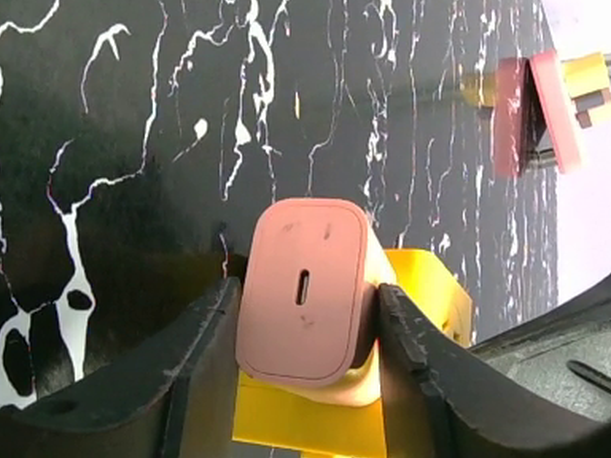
From where the picture was taken, the surface at (102, 108) is about 154 millimetres away.
The distance between the lens and the surface at (108, 210) is 155 millimetres.
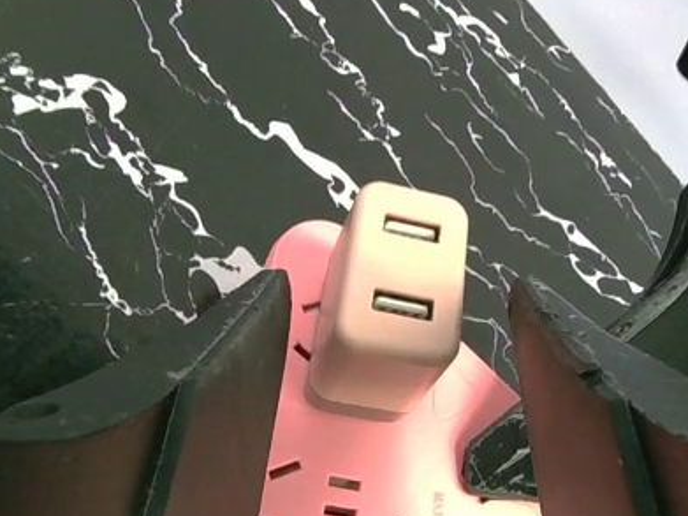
From where the picture was taken, the surface at (65, 176) is about 193 millimetres away.
The distance between the lens and the surface at (340, 354) is 141 millimetres.
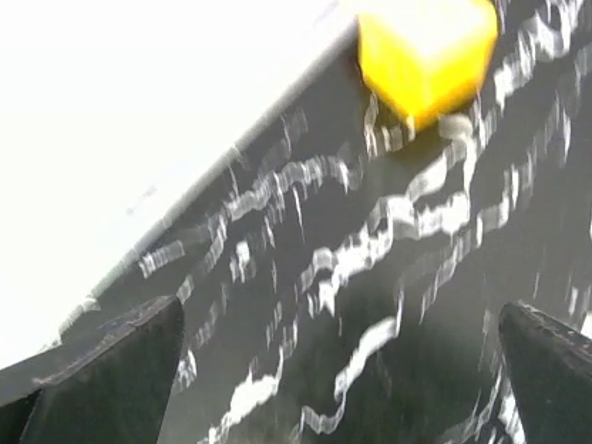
From where the picture was taken, the surface at (497, 121) is about 360 millimetres away.
The distance between the lens and the surface at (127, 387) is 115 millimetres.
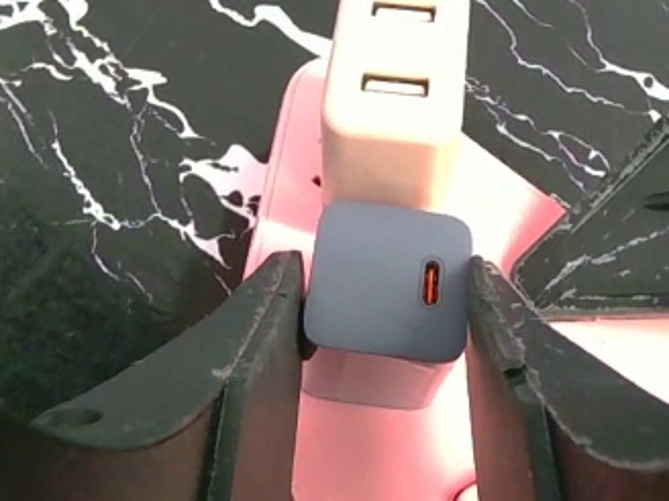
From where the picture was taken, the surface at (45, 251) is about 190 millimetres away.
The distance between the lens and the surface at (415, 68) is 144 millimetres.
